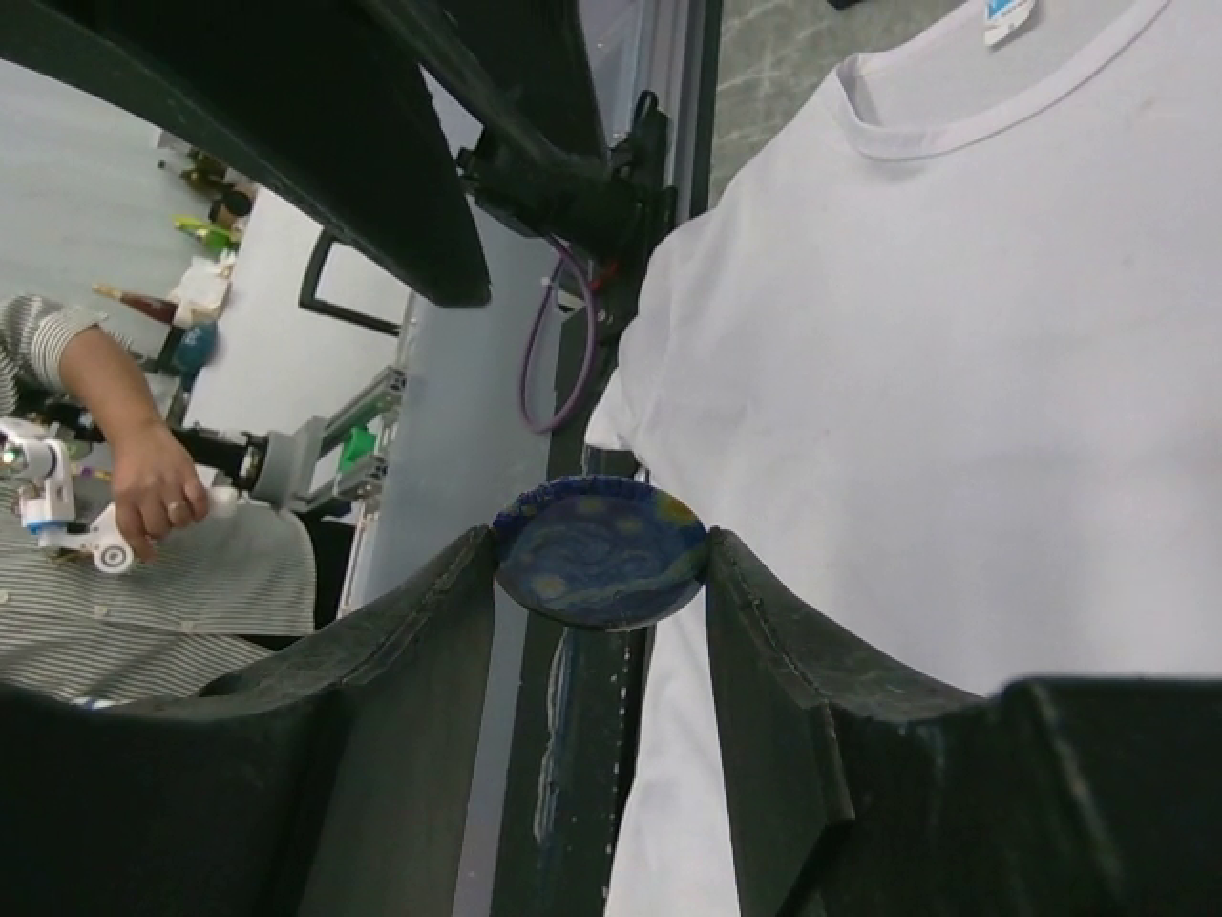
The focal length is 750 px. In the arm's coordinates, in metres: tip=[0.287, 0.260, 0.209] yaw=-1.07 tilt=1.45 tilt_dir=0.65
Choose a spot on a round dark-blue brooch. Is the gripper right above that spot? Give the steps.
Round dark-blue brooch: at (598, 554)
Where the gripper would land: (599, 547)
Error right in the image ≈ 0.005 m
Error up in the image ≈ -0.004 m
Image right, in the arm's axes = (cos(yaw), sin(yaw)) = (cos(-1.07), sin(-1.07)) = (0.480, -0.877)
Image up, in the arm's axes = (-sin(yaw), cos(yaw)) = (0.877, 0.480)
Move = error right · image right + error up · image up = 0.005 · (0.480, -0.877) + (-0.004) · (0.877, 0.480) = (-0.001, -0.006) m
Target = tip + move = (0.287, 0.260) + (-0.001, -0.006) = (0.286, 0.254) m
Length of the move = √((-0.001)² + (-0.006)²) = 0.006 m
Lined up (within 0.02 m)? 0.006 < 0.02, so yes
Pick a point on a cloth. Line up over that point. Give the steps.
Cloth: at (955, 383)
Where the gripper would land: (599, 547)
Error right in the image ≈ -0.006 m (as if seen from straight overhead; perspective puts the point's pixel right of the landing spot)
Error up in the image ≈ 0.127 m
Image right, in the arm's axes = (cos(yaw), sin(yaw)) = (cos(-1.07), sin(-1.07)) = (0.480, -0.877)
Image up, in the arm's axes = (-sin(yaw), cos(yaw)) = (0.877, 0.480)
Move = error right · image right + error up · image up = -0.006 · (0.480, -0.877) + 0.127 · (0.877, 0.480) = (0.108, 0.066) m
Target = tip + move = (0.287, 0.260) + (0.108, 0.066) = (0.395, 0.326) m
Length of the move = √(0.108² + 0.066²) = 0.127 m
Lined up already (within 0.02 m)? 0.127 ≥ 0.02, so no
